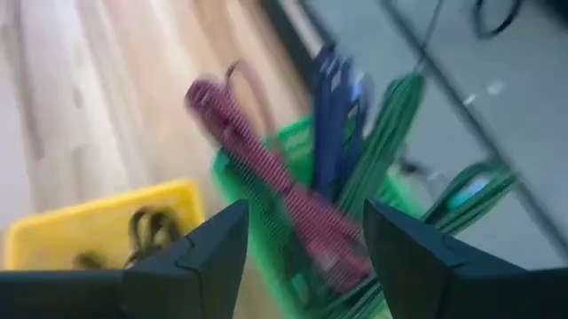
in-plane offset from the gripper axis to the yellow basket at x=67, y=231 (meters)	left: 0.15; down: 0.06
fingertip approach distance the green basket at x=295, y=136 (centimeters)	12
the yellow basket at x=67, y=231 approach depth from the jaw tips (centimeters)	7
